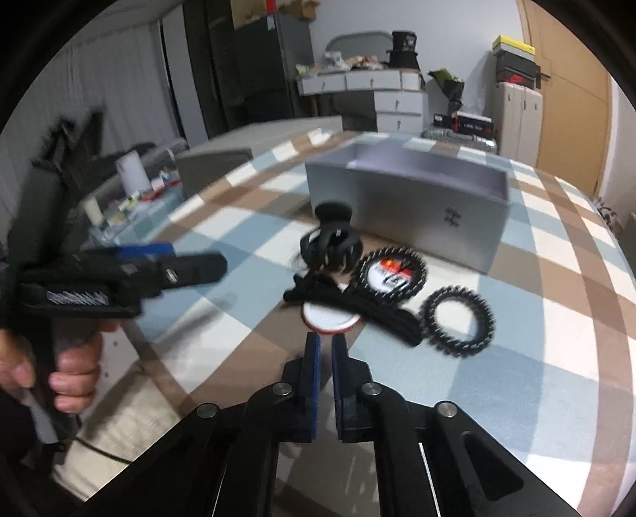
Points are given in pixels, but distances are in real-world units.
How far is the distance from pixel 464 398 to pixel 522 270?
0.14 meters

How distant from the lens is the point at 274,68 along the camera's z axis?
1.40 meters

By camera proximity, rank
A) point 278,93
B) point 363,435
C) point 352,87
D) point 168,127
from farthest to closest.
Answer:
point 168,127 > point 278,93 > point 352,87 > point 363,435

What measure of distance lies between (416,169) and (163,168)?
5.418ft

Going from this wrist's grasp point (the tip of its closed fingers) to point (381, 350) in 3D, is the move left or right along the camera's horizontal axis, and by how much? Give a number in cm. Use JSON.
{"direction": "right", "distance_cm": 3.2}

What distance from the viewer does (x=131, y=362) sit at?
0.464ft

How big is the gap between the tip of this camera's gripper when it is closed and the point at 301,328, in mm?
31

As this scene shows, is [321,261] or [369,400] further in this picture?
[321,261]

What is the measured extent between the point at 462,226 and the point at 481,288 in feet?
0.16

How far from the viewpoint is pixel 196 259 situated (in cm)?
11.6

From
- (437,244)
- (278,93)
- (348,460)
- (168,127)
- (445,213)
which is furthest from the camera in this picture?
(168,127)

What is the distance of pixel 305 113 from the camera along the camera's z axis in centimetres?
174.8

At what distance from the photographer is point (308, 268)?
0.20m

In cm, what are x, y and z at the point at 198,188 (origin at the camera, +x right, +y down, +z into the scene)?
(-37.1, -25.7, 62.0)

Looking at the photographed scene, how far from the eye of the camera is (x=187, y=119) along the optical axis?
7.166 feet

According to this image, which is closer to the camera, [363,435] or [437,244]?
[363,435]

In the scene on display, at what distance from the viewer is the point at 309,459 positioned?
0.309 feet

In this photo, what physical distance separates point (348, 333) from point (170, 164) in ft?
5.74

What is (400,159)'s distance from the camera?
24.5 centimetres

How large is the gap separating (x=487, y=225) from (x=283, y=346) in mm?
163

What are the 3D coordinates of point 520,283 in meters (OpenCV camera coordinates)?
(0.162, 0.006, 0.156)

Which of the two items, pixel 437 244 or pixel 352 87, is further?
pixel 352 87

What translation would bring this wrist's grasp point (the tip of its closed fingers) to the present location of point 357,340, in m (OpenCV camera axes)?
(0.019, 0.002, 0.015)

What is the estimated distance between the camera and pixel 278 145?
0.46 meters

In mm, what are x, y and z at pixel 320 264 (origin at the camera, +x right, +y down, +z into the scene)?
(-3, -9, 181)

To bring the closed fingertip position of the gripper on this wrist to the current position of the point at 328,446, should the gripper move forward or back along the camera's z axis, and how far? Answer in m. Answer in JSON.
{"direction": "back", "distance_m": 0.030}

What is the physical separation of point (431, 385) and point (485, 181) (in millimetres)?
206
